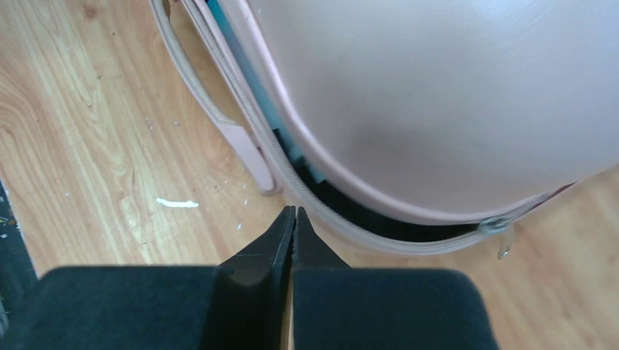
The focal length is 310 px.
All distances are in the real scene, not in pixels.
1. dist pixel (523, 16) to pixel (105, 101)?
Approximately 12.0 inches
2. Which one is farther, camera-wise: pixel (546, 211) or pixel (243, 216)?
Pixel (546, 211)
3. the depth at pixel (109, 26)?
Approximately 11.7 inches
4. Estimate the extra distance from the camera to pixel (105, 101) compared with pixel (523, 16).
Approximately 7.0 inches
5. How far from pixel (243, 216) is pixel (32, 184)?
Approximately 6.6 inches
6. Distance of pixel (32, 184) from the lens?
Approximately 9.8 inches
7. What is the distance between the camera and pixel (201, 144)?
Approximately 10.9 inches
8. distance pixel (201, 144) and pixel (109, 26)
Approximately 5.9 inches
